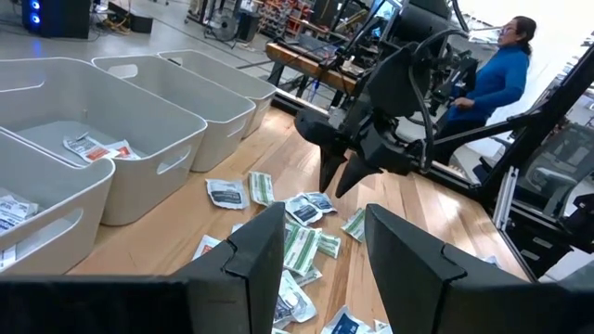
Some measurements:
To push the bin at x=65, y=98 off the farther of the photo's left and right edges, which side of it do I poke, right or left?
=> left
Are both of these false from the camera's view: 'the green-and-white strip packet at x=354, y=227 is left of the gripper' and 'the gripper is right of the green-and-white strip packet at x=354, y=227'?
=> yes
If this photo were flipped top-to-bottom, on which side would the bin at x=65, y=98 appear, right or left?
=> left
